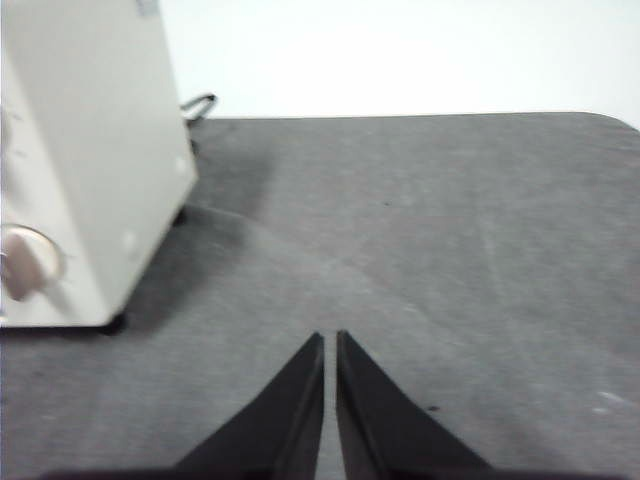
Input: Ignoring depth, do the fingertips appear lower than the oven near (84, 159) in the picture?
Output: Yes.
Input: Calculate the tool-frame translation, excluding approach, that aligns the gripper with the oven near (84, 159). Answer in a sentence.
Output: Move 13.0 cm to the left and 2.4 cm up to align with the oven near (84, 159).
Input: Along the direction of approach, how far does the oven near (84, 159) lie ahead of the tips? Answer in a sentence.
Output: The oven near (84, 159) is 13.6 cm ahead.
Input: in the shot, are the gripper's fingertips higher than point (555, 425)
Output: Yes.
